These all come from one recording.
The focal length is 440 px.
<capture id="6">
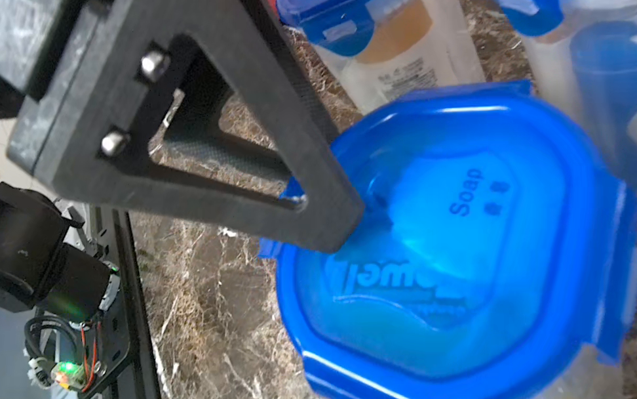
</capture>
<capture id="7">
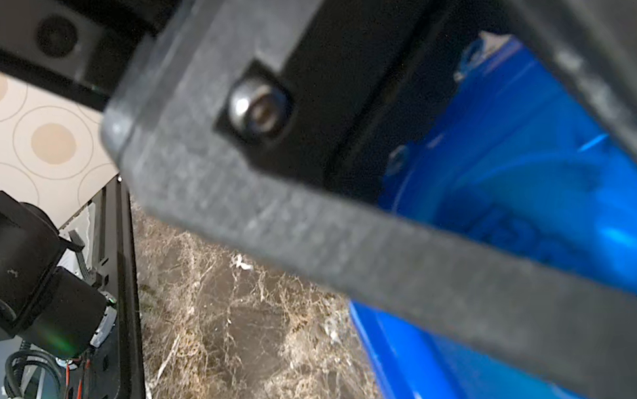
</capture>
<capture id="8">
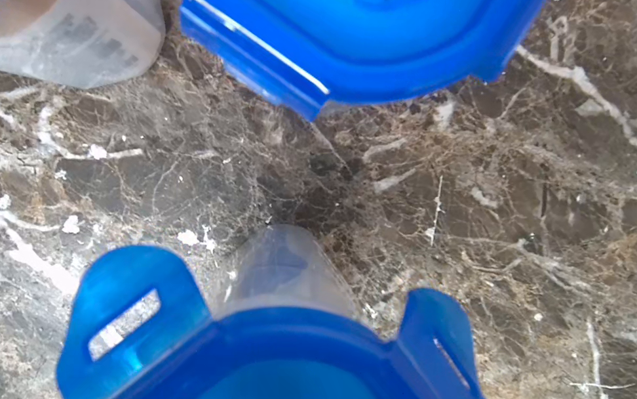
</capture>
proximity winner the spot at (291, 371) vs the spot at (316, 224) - The spot at (291, 371).
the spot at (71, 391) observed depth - 3 inches.
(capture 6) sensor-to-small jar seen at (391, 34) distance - 9 inches.
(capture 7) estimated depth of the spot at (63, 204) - 25 inches.
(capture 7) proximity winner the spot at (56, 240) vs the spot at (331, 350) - The spot at (331, 350).
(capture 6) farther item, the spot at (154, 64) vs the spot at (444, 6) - The spot at (444, 6).
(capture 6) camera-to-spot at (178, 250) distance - 17 inches.
